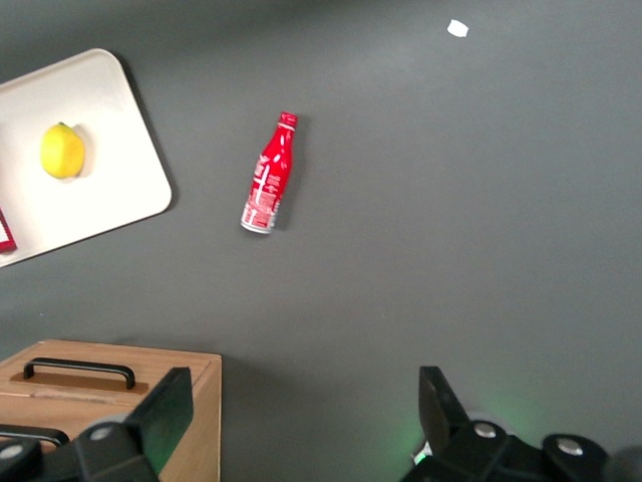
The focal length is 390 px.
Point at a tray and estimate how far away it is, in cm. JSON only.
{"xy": [121, 188], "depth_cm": 63.2}
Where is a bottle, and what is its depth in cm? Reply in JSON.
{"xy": [271, 173], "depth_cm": 58.8}
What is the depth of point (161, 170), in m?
0.626
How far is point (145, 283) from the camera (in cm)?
66.2
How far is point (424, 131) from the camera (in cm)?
60.5
